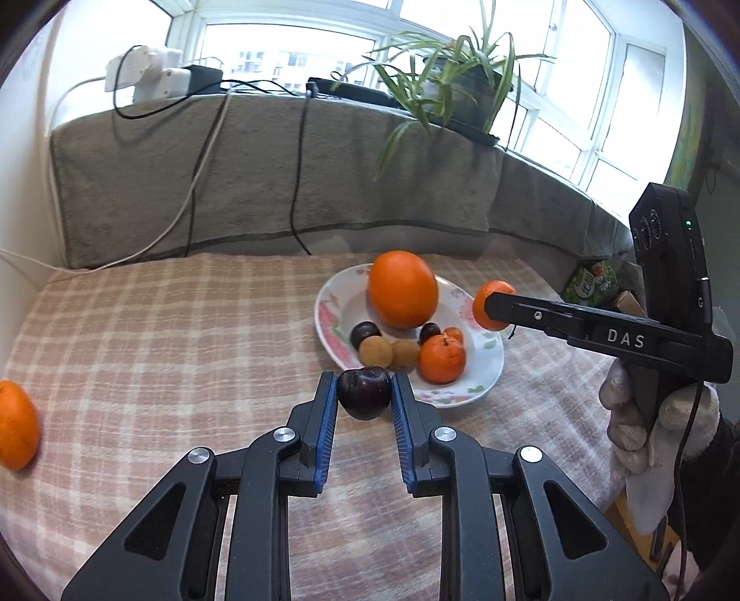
> nearer the camera? the dark plum at [363, 391] or the plate at [342, 305]
The dark plum
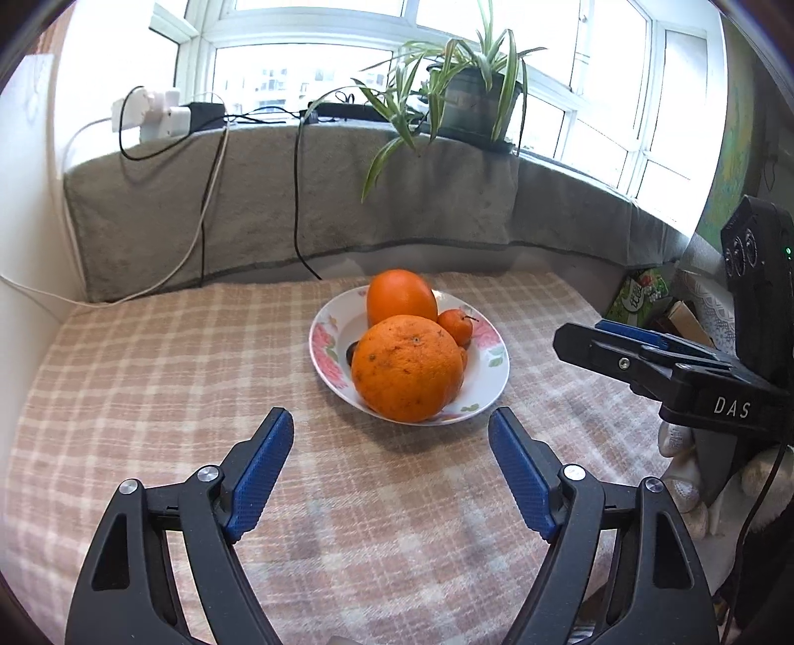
> nearer the camera? the grey cloth-covered ledge at [583, 223] or the orange at [406, 370]
The orange
